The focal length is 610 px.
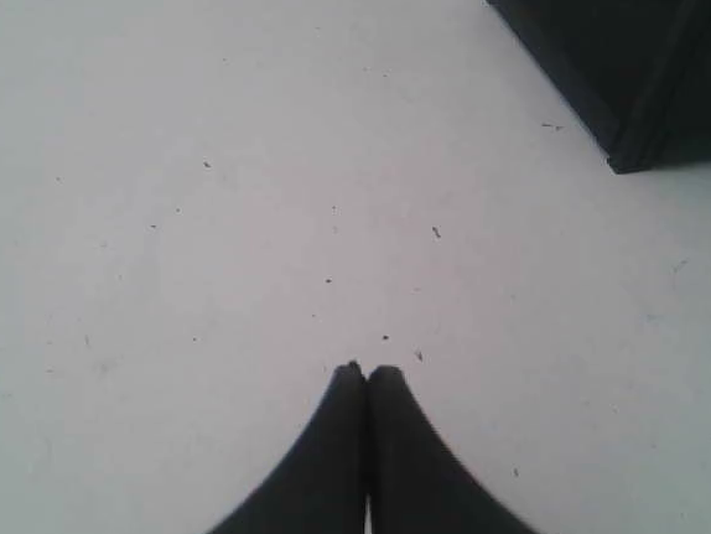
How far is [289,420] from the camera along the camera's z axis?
0.255 m

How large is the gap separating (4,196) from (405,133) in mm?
245

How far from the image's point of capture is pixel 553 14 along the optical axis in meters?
0.487

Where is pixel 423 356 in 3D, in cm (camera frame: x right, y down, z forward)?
(3.1, 4.1, 28.3)

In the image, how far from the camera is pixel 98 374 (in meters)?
0.269

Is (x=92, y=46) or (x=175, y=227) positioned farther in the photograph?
(x=92, y=46)

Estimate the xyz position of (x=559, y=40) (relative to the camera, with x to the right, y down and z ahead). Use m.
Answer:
(0.155, -0.172, 0.460)

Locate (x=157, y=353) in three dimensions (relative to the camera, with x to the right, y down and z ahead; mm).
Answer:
(-89, 39, 278)

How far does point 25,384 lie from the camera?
264 millimetres

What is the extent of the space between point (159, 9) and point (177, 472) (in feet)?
1.346

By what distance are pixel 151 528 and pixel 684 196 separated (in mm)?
342

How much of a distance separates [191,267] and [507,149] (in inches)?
8.56

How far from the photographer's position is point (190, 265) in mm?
318

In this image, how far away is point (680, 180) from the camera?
1.265 feet

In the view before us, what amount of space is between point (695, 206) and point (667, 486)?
193 mm

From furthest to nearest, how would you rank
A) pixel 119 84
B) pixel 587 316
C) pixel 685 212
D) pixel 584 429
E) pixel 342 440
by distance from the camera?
pixel 119 84
pixel 685 212
pixel 587 316
pixel 584 429
pixel 342 440

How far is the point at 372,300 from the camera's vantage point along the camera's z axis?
1.006 ft

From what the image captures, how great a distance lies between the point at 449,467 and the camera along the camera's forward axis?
8.2cm

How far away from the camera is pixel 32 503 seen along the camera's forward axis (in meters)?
0.231

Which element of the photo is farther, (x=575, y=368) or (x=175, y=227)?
(x=175, y=227)

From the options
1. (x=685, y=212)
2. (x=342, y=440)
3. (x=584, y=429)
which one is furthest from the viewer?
(x=685, y=212)

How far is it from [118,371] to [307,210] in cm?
13.6

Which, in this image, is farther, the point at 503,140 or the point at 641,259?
the point at 503,140
